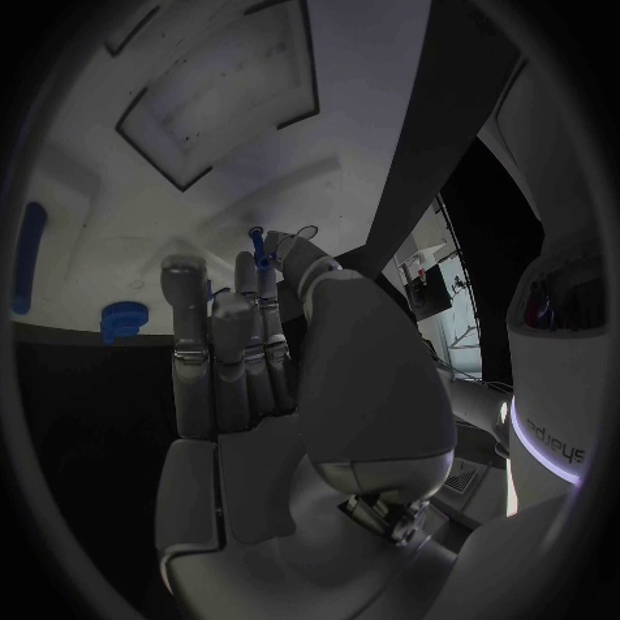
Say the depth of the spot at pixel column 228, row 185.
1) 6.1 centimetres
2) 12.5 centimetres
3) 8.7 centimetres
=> 3
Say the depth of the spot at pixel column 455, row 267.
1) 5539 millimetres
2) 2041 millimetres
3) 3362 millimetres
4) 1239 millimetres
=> 2
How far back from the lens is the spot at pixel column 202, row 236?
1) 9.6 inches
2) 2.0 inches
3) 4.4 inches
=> 3
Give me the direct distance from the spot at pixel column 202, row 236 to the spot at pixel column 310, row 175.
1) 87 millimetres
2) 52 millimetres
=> 1
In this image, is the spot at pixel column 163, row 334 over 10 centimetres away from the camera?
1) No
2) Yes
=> 2
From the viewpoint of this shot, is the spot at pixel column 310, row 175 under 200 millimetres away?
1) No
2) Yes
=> 2
